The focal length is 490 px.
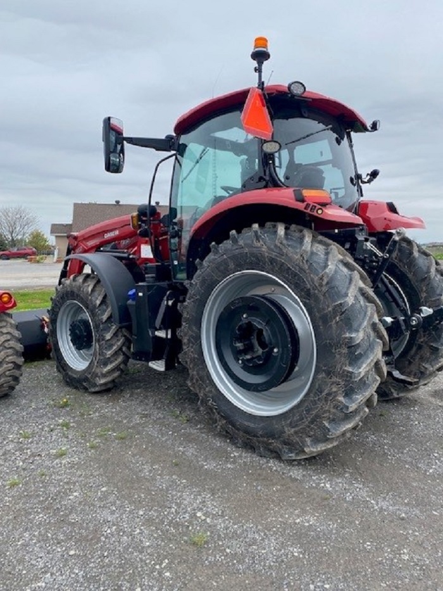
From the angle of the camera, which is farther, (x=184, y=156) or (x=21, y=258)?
(x=21, y=258)

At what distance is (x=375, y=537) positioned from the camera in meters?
2.43

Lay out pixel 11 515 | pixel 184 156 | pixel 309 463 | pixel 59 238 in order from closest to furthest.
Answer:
pixel 11 515
pixel 309 463
pixel 184 156
pixel 59 238

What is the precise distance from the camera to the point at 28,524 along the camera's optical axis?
257 cm

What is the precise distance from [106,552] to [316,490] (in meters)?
1.21

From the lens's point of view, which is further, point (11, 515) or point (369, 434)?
point (369, 434)

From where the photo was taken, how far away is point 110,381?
4.55 m

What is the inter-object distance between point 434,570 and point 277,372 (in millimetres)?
1425

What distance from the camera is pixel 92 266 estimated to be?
475cm

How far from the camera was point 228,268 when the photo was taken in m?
3.44

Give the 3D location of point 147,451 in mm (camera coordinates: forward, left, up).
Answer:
(3377, 507, -1075)

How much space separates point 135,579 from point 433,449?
2287mm

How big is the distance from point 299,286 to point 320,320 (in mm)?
254

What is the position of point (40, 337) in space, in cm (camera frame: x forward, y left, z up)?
(574, 212, -50)

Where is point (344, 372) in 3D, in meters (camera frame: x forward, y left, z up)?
(2.89, -0.73, -0.45)

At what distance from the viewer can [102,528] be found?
252cm

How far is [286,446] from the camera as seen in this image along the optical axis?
3141 millimetres

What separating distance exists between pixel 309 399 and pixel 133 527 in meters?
1.25

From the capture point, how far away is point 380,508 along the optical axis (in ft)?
8.80

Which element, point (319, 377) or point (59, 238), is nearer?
point (319, 377)

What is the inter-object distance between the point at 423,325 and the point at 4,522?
10.9 feet

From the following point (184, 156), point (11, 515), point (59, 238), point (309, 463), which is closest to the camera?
point (11, 515)

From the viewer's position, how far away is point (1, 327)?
4.50m
